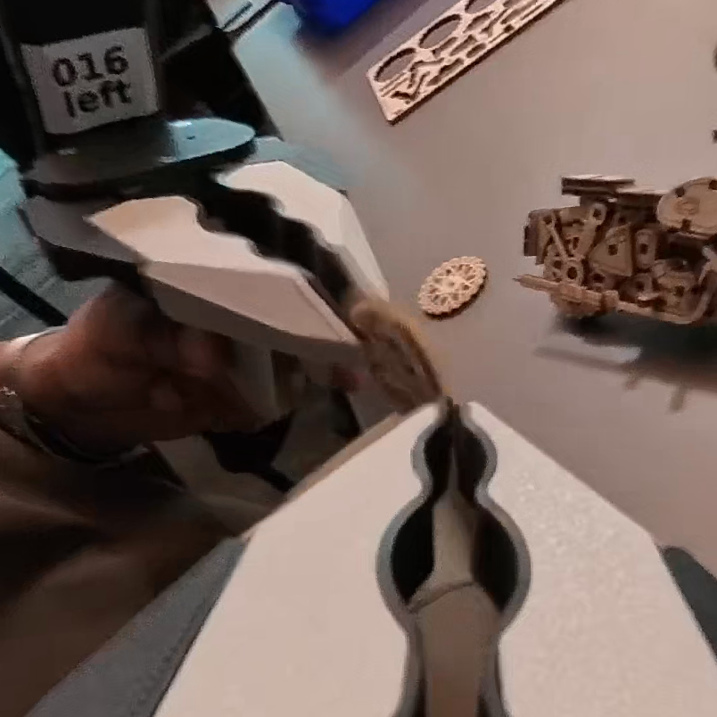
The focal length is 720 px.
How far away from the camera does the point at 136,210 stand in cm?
22.8

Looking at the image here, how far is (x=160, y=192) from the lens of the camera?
24.9 centimetres

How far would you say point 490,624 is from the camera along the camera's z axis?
0.21 meters

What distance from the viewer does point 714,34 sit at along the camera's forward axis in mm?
331

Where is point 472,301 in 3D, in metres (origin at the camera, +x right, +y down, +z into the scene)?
(0.052, -0.021, 0.313)

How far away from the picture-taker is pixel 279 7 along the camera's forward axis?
778 mm

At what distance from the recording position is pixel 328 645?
7.7cm

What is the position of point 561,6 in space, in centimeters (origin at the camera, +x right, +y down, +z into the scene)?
(12.1, -19.4, 43.4)

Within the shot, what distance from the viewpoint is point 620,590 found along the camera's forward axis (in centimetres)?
8.0

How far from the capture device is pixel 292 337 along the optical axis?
0.586 feet

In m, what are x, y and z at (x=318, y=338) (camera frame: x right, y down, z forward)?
(-0.008, -0.002, 0.174)

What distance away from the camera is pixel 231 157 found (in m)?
0.26
